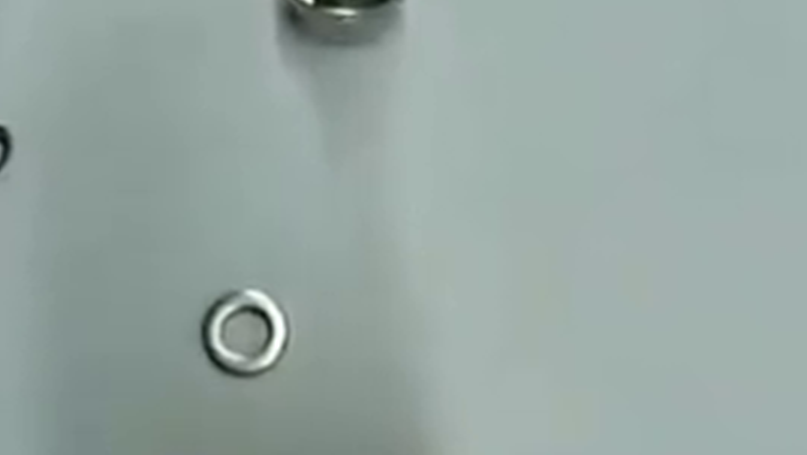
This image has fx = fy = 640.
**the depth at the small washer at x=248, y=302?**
14.5 cm

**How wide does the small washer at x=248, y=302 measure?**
1.9 cm

